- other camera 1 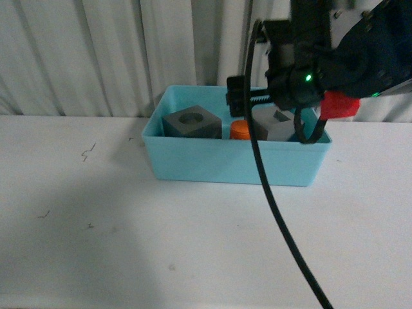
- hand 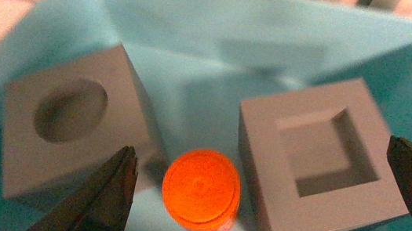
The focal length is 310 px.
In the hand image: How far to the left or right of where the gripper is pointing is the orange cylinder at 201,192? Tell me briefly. 2.1 centimeters to the left, more or less.
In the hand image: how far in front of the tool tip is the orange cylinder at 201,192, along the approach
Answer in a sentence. I'd say 4.6 centimeters.
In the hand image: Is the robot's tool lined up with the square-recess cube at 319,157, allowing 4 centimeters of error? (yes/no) no
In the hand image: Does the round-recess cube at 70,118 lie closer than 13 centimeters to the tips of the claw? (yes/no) no
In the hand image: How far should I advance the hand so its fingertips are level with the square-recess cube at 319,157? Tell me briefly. 7.0 centimeters more.
